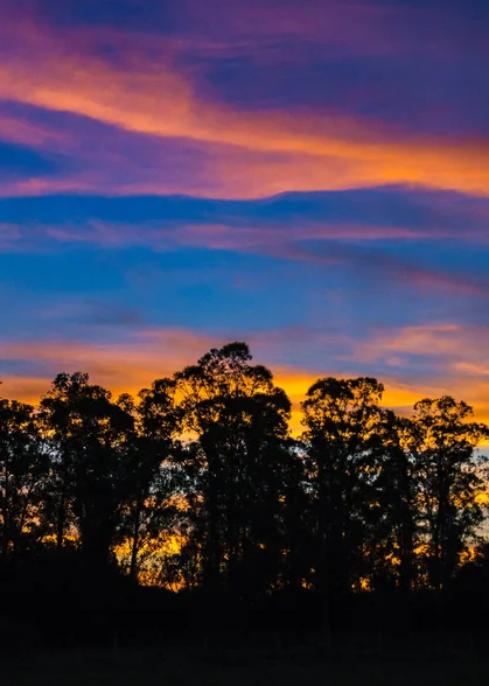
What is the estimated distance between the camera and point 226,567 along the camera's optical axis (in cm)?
5133

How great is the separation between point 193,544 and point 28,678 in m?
18.2

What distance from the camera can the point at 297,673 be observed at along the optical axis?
34.5 metres

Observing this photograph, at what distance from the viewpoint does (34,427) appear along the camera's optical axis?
52330 millimetres

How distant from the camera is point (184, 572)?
50926 millimetres

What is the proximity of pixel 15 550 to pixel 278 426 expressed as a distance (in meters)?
16.0

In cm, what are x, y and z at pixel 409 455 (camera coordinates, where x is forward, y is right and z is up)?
(5360, 988, -677)

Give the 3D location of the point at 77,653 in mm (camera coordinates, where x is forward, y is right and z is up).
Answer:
(40745, -7614, -14194)

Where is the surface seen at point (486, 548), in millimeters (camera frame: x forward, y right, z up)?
(52705, 14267, -12171)

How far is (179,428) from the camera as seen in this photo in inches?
2058

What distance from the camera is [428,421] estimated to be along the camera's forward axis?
5378 cm

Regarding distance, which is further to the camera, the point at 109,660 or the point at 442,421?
the point at 442,421

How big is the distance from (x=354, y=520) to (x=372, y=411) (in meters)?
6.25

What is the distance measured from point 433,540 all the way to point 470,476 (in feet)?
15.0

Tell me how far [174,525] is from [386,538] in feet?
40.3

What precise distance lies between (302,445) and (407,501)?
7906mm

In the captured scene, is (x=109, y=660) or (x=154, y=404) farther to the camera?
(x=154, y=404)

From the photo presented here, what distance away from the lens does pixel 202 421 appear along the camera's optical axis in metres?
51.5

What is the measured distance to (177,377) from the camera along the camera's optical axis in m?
52.3

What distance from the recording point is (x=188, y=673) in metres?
34.6

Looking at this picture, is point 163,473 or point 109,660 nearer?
point 109,660
